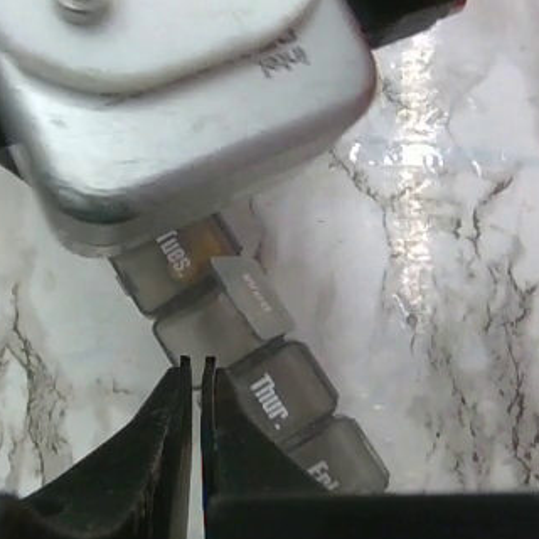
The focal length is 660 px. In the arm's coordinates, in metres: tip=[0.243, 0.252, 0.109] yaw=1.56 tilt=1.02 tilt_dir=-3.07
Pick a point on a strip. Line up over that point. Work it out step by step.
Strip: pixel (288, 398)
Spot straight below the gripper: (246, 389)
Error right in the image ≈ 0.017 m
Error up in the image ≈ -0.003 m
Image right, in the arm's axes = (cos(yaw), sin(yaw)) = (cos(1.56), sin(1.56)) = (0.011, 1.000)
Image up, in the arm's axes = (-sin(yaw), cos(yaw)) = (-1.000, 0.011)
Move = error right * image right + error up * image up = 0.017 * (0.011, 1.000) + (-0.003) * (-1.000, 0.011) = (0.003, 0.017) m
New position = tip + move = (0.243, 0.252) + (0.003, 0.017) = (0.246, 0.269) m
Distance to move = sqrt(0.003^2 + 0.017^2) = 0.017 m
Lined up before moving (within 0.02 m)? 0.017 < 0.02, so yes
